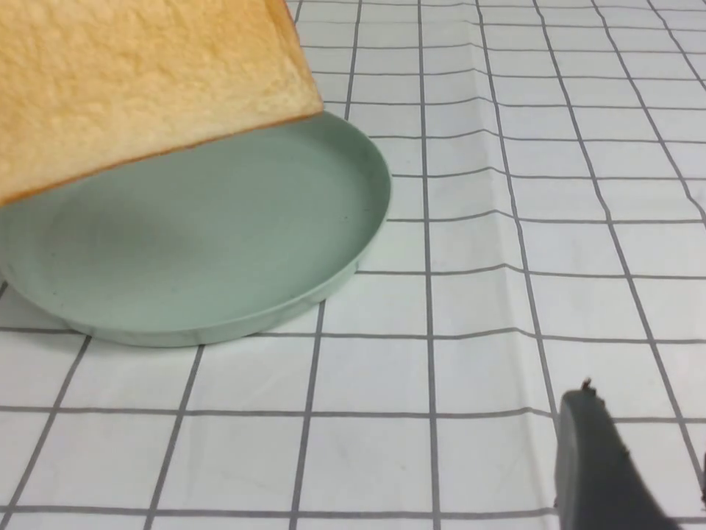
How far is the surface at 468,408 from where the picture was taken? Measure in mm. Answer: 248 millimeters
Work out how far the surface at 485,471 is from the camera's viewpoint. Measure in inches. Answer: 9.0 inches
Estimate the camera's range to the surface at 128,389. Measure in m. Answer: 0.265 meters
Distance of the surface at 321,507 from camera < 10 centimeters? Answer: No
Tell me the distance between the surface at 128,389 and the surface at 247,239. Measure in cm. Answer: 9.2 centimeters
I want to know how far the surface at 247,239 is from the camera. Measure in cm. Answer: 32.3 centimeters
